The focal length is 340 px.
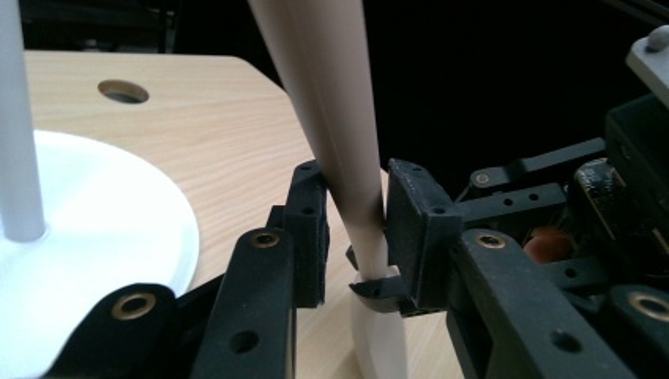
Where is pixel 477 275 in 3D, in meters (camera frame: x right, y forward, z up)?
(0.027, 0.064, -0.016)

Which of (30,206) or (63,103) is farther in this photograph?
(63,103)

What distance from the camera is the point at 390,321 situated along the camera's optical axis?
199 millimetres

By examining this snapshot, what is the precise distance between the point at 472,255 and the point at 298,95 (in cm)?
4.7

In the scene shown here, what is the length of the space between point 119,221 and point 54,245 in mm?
40

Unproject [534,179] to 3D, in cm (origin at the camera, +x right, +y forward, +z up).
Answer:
(8.8, 15.0, 0.5)

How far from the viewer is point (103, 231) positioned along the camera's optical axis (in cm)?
23.6

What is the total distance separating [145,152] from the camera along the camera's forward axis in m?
0.327

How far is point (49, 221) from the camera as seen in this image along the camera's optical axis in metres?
0.224

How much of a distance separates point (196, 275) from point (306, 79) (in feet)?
0.749

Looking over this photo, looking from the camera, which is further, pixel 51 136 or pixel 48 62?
pixel 48 62

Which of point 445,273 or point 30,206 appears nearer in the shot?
point 445,273

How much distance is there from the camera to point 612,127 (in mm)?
125

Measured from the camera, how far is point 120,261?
0.741 feet

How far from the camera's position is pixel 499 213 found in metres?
0.144

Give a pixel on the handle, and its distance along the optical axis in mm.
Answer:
(346, 142), 80 mm

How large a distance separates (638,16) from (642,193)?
3.228 ft

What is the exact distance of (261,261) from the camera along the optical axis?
6.7 centimetres
